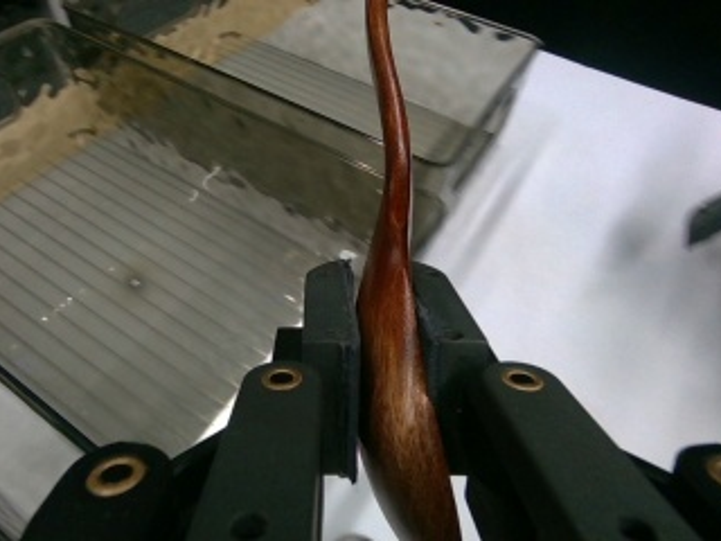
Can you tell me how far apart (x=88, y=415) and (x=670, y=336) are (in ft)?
0.981

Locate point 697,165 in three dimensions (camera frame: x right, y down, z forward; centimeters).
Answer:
(24.5, -7.6, 37.0)

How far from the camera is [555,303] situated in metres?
0.280

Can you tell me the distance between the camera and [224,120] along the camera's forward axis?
259 millimetres

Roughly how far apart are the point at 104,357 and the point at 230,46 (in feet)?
0.955

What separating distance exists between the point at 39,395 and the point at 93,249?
0.285ft

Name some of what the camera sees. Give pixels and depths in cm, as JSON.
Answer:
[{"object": "ribbed bin floor", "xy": [109, 282], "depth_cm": 25.3}, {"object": "spoon", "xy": [397, 373], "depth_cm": 8.0}]

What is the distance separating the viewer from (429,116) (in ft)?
1.232

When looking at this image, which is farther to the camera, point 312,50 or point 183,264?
point 312,50

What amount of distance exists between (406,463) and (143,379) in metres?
0.187

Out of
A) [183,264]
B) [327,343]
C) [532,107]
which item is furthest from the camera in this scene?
[532,107]

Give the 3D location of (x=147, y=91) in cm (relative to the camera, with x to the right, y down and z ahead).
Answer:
(-12.3, -10.3, 27.3)

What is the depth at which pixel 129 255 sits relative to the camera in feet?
0.870

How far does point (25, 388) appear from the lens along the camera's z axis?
211mm

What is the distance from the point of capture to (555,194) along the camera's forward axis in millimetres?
335

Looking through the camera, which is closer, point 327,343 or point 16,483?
point 327,343

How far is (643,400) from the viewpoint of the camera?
0.823 ft

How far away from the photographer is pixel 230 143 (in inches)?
10.64
